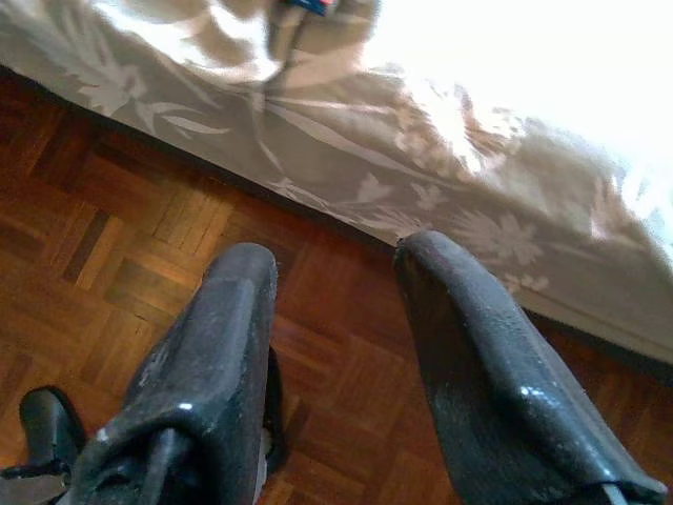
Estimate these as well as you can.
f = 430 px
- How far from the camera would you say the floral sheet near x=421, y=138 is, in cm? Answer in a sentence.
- The camera is separated from the floral sheet near x=421, y=138 by 32.2 cm.
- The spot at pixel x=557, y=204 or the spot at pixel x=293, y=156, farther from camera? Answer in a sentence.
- Ranking the spot at pixel x=557, y=204 and the spot at pixel x=293, y=156 by depth, the farther comes out as the spot at pixel x=293, y=156.
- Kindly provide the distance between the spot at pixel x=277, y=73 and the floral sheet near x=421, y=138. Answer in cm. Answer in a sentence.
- From the spot at pixel x=277, y=73 to the floral sheet near x=421, y=138 it is 12.1 cm.
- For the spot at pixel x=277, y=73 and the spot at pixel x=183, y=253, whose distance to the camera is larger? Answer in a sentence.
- Of the spot at pixel x=277, y=73 and the spot at pixel x=183, y=253, the one sitting further away is the spot at pixel x=183, y=253.
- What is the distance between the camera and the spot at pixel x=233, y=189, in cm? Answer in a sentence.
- The range from the camera to the spot at pixel x=233, y=189 is 71.7 cm.
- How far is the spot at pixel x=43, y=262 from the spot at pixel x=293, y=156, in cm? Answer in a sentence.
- Taking depth into account, the spot at pixel x=43, y=262 and the spot at pixel x=293, y=156 are 58.9 cm apart.
